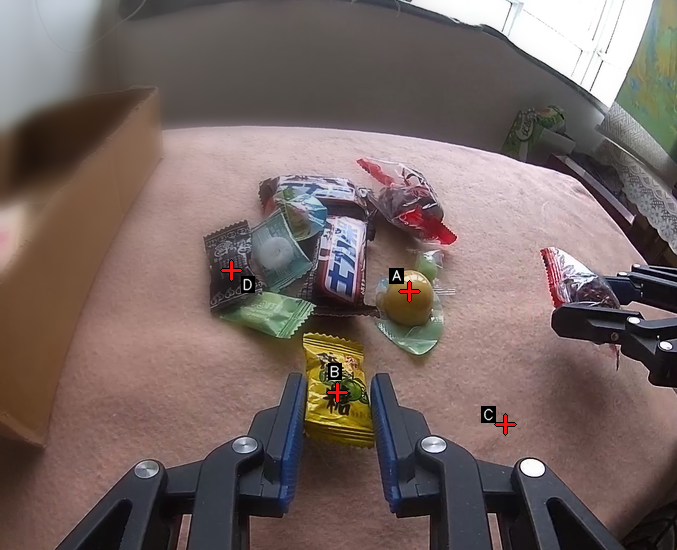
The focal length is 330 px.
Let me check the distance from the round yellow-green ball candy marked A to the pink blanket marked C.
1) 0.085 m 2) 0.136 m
1

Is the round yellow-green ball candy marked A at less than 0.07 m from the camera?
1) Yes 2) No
2

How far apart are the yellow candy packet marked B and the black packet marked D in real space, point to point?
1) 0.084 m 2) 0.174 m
1

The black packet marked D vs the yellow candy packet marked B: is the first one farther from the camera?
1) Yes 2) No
1

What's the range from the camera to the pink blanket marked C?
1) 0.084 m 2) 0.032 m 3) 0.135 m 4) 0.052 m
3

